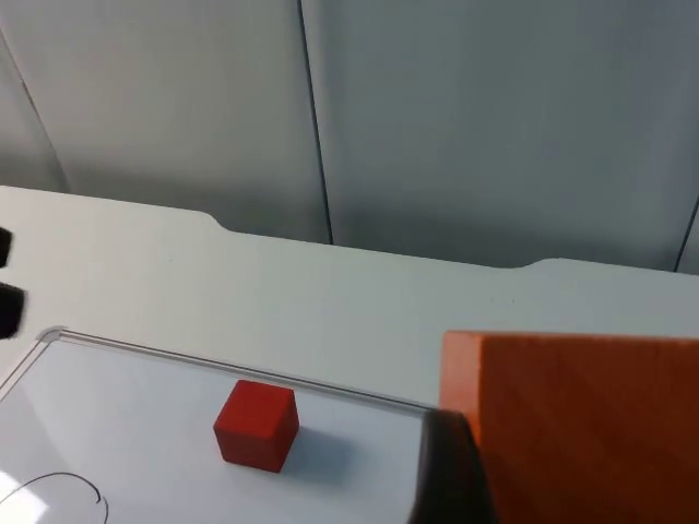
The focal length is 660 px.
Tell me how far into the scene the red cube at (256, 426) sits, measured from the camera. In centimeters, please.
52.0cm
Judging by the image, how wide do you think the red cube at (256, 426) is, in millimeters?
68mm
